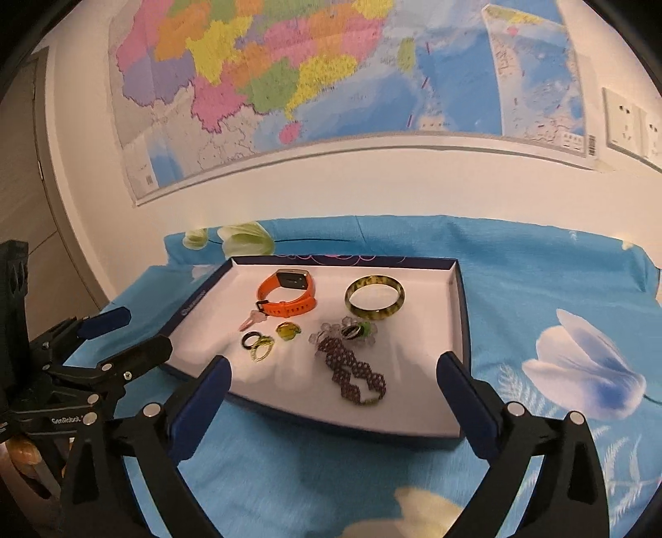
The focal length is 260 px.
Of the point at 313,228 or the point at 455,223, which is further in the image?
the point at 313,228

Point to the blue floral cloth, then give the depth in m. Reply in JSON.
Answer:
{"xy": [538, 298], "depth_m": 0.209}

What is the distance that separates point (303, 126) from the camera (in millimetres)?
291

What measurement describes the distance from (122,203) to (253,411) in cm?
73.6

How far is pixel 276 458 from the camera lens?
14.6 centimetres

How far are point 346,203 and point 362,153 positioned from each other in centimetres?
7.6

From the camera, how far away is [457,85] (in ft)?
0.643

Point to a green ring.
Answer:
(352,331)

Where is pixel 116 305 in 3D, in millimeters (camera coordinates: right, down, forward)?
(-422, 38, 363)

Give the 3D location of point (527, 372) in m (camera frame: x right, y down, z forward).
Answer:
(0.159, 0.070, 0.153)

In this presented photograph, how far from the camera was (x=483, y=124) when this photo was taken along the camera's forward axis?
0.214 meters

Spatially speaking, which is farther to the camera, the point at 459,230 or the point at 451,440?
the point at 459,230

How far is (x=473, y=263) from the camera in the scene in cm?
28.5

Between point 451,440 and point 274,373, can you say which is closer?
point 451,440

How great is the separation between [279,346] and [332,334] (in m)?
0.057

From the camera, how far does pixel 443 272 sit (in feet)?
0.833

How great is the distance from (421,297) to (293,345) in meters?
0.137

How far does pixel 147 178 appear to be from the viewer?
1.424 feet

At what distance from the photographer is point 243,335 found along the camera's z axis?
0.252 m
